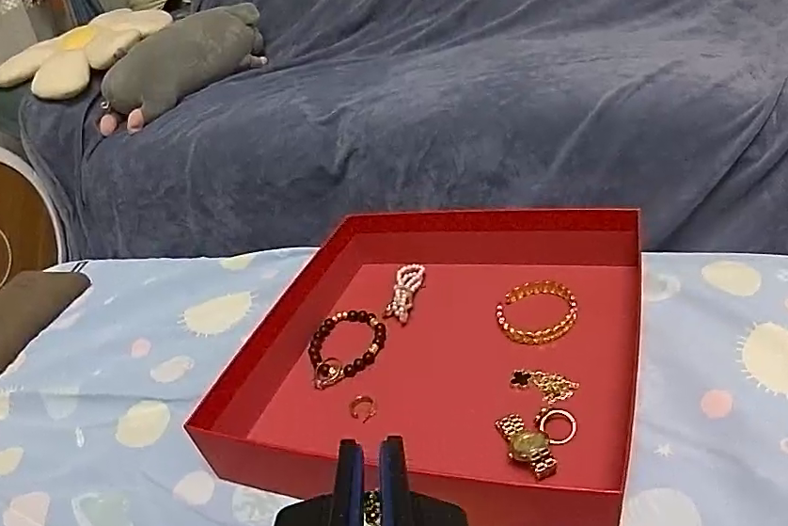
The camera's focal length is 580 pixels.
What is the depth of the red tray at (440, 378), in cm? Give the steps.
Real span ≈ 25.1 cm
Edges: (249, 337), (636, 381)
Apparent span = √((636 - 249)² + (381 - 337)²) = 389 px
Distance from the camera = focal length · real span / apparent span = 580 · 25.1 / 389 = 37.4 cm
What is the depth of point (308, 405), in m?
0.382
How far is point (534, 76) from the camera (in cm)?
82.8
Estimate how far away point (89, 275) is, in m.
0.648
